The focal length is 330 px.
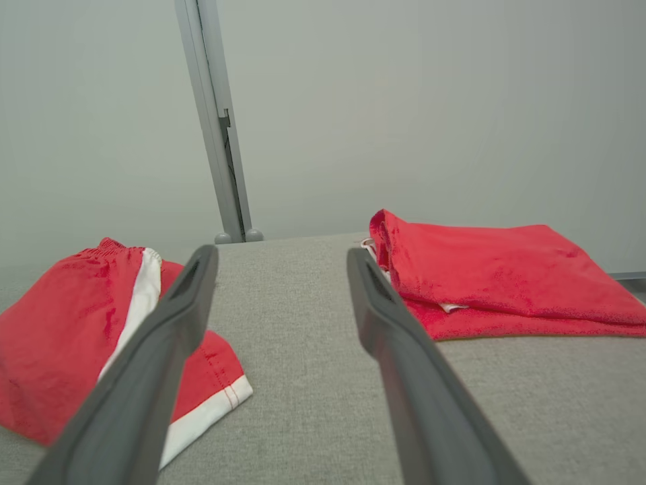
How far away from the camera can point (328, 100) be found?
0.608 m

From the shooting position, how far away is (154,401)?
2.35 inches

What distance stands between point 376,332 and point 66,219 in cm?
83.2

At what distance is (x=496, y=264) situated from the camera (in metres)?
0.305

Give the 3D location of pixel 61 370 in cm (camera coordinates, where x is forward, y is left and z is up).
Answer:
(17.2, 15.0, -7.4)

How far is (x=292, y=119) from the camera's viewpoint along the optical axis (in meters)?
0.619

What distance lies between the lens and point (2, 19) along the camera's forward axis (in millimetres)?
488

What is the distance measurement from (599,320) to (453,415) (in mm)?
282

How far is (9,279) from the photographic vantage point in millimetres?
378

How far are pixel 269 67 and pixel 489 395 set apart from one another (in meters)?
0.576

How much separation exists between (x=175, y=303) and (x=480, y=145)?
710 millimetres

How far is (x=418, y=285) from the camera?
271 mm

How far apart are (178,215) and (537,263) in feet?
2.083

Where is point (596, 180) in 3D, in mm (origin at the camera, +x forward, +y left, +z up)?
(716, -557, 128)

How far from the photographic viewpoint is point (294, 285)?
0.328 m

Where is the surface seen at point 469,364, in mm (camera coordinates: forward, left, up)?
(243, -102, -85)

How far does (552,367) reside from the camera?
24.1cm

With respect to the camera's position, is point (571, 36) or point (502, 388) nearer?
point (502, 388)

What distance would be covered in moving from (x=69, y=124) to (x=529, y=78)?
86.1 centimetres

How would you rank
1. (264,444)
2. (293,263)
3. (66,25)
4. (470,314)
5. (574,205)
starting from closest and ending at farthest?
(264,444)
(470,314)
(293,263)
(66,25)
(574,205)

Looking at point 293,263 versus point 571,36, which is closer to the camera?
point 293,263

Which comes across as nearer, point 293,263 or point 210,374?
point 210,374

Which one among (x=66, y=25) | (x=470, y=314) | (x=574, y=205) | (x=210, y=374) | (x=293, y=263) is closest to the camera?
(x=210, y=374)
